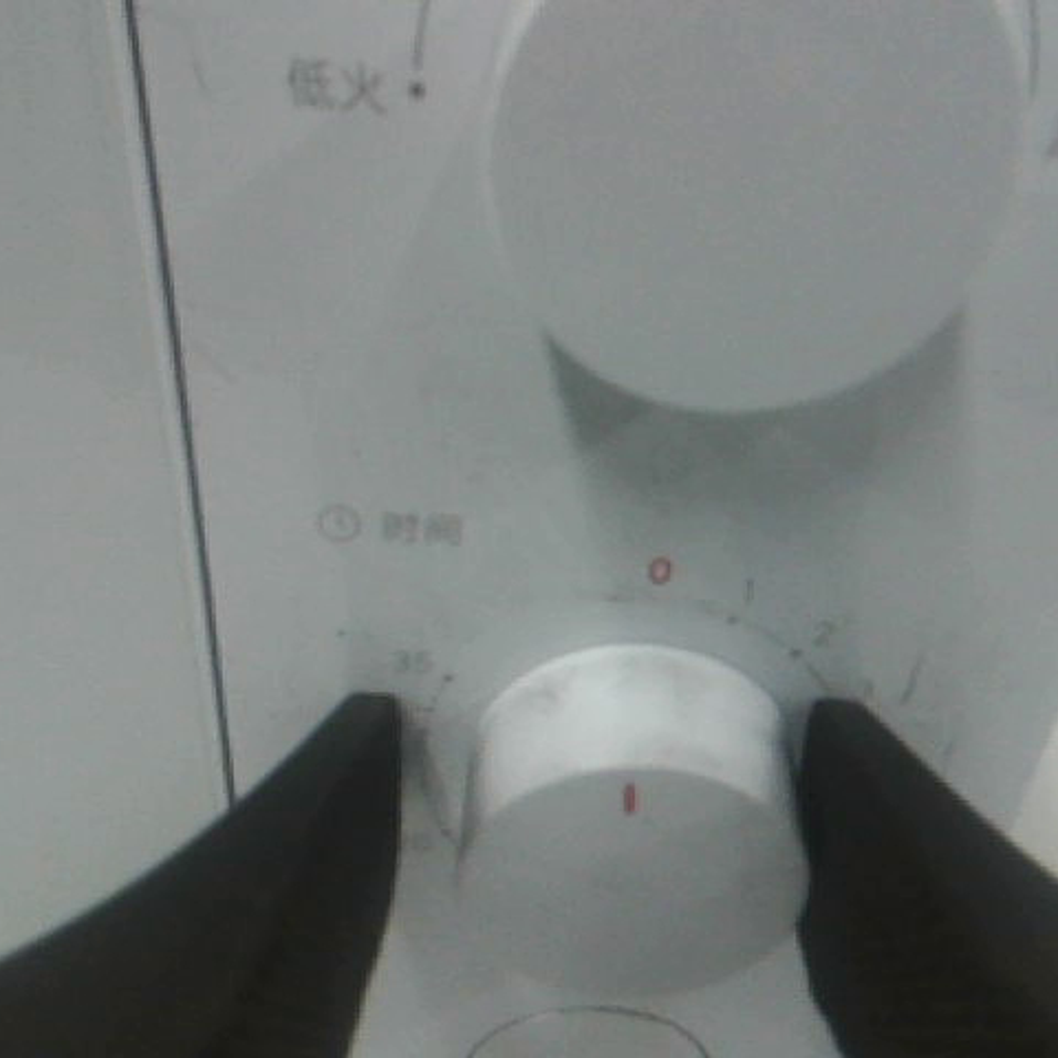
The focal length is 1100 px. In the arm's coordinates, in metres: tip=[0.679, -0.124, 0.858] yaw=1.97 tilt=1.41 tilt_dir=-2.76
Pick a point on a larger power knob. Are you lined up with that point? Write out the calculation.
Larger power knob: at (754, 179)
Spot straight below the gripper: (601, 774)
Gap right in the picture ≈ 0.004 m
Gap up in the picture ≈ -0.014 m (as if seen from straight overhead; perspective puts the point's pixel above the landing spot)
Picture right, in the arm's axes = (cos(yaw), sin(yaw)) = (cos(1.97), sin(1.97)) = (-0.389, 0.921)
Picture up, in the arm's axes = (-sin(yaw), cos(yaw)) = (-0.921, -0.389)
Move = gap right × picture right + gap up × picture up = 0.004 × (-0.389, 0.921) + (-0.014) × (-0.921, -0.389) = (0.011, 0.009) m
Target = tip + move = (0.679, -0.124) + (0.011, 0.009) = (0.690, -0.115) m
Distance to move = √(0.011² + 0.009²) = 0.014 m
Lined up (within 0.02 m)? 0.014 < 0.02, so yes
